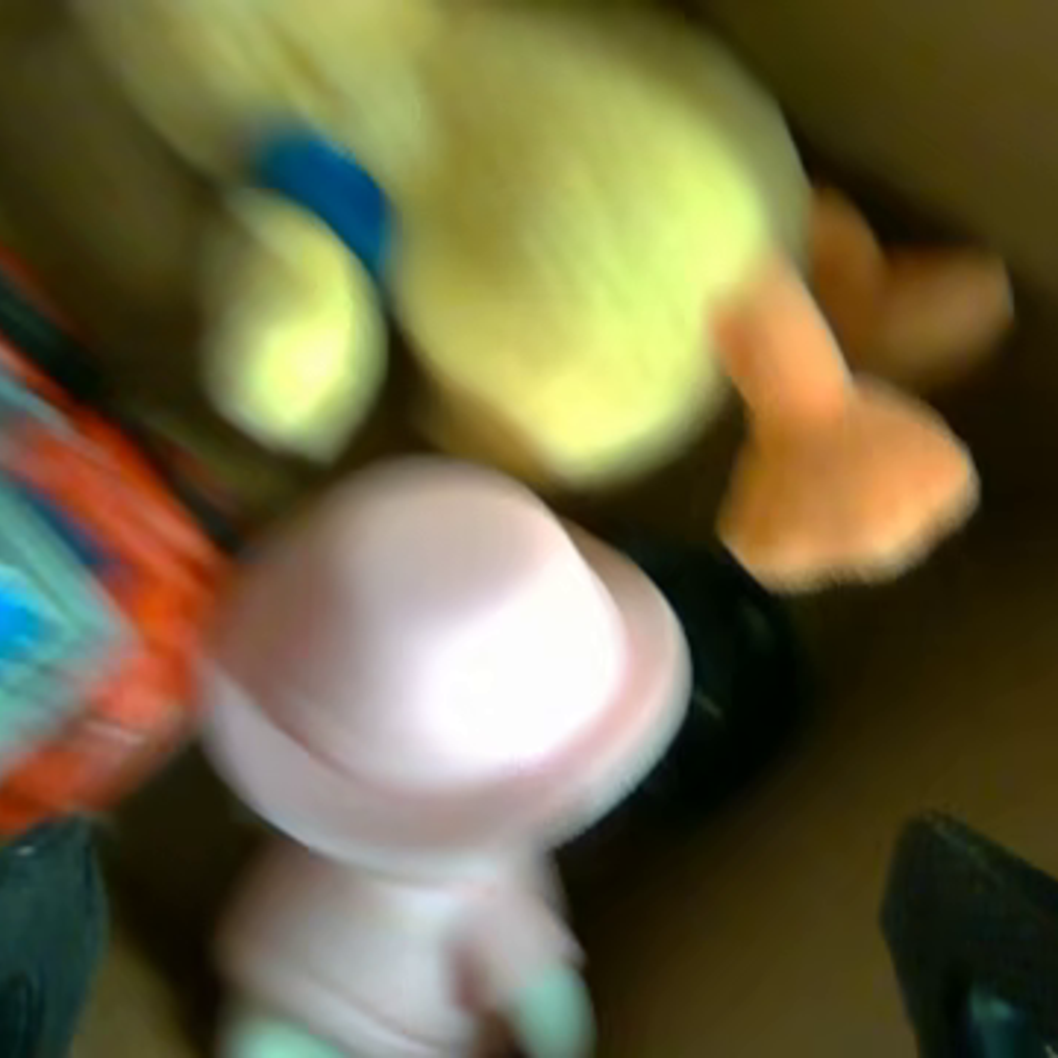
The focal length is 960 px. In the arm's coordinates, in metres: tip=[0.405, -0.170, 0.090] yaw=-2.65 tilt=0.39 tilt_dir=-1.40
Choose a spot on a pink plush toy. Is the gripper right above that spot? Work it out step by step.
Pink plush toy: pixel (448, 662)
Where the gripper would land: (464, 766)
Offset right in the picture ≈ -0.001 m
Offset up in the picture ≈ 0.014 m
Picture right, in the arm's axes = (cos(yaw), sin(yaw)) = (cos(-2.65), sin(-2.65)) = (-0.882, -0.472)
Picture up, in the arm's axes = (-sin(yaw), cos(yaw)) = (0.472, -0.882)
Move = offset right * picture right + offset up * picture up = -0.001 * (-0.882, -0.472) + 0.014 * (0.472, -0.882) = (0.007, -0.012) m
New position = tip + move = (0.405, -0.170) + (0.007, -0.012) = (0.412, -0.182) m
Length of the move = sqrt(0.007^2 + (-0.012)^2) = 0.014 m
Lined up (within 0.02 m)? 0.014 < 0.02, so yes
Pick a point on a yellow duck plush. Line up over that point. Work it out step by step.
Yellow duck plush: pixel (565, 136)
Where the gripper would land: (464, 766)
Offset right in the picture ≈ 0.015 m
Offset up in the picture ≈ 0.085 m
Picture right, in the arm's axes = (cos(yaw), sin(yaw)) = (cos(-2.65), sin(-2.65)) = (-0.882, -0.472)
Picture up, in the arm's axes = (-sin(yaw), cos(yaw)) = (0.472, -0.882)
Move = offset right * picture right + offset up * picture up = 0.015 * (-0.882, -0.472) + 0.085 * (0.472, -0.882) = (0.027, -0.082) m
New position = tip + move = (0.405, -0.170) + (0.027, -0.082) = (0.432, -0.252) m
Length of the move = sqrt(0.027^2 + (-0.082)^2) = 0.086 m
Lined up already (within 0.02 m)? 0.086 >= 0.02, so no
